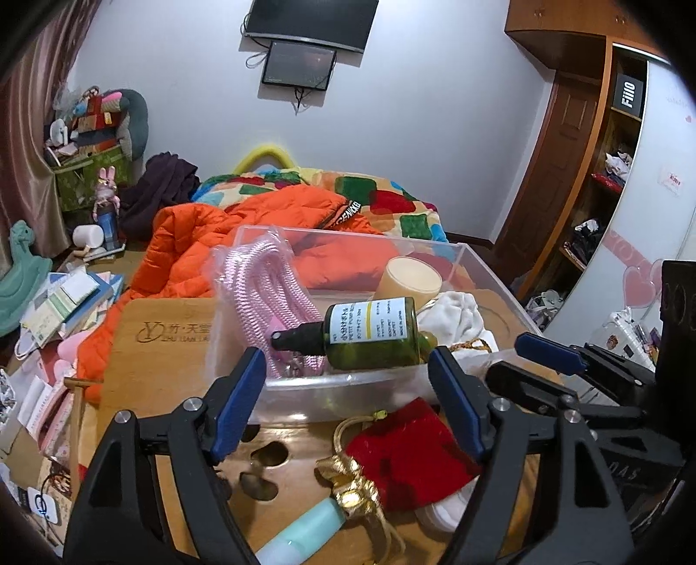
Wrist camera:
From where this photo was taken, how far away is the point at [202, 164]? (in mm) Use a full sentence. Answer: The range from the camera to the point at [202, 164] is 1439 millimetres.
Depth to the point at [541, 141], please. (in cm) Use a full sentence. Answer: The point at [541, 141] is at a depth of 166.9 centimetres.
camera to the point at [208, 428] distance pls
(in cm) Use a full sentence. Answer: Relative to the camera, the point at [208, 428] sits at a depth of 6.0 centimetres.
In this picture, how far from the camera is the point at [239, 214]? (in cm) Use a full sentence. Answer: In camera coordinates, the point at [239, 214] has a depth of 38.2 centimetres.
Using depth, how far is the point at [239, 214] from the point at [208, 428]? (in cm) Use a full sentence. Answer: Going straight from the point at [239, 214] to the point at [208, 428] covers 37.5 centimetres.
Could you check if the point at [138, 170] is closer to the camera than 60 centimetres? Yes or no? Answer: No
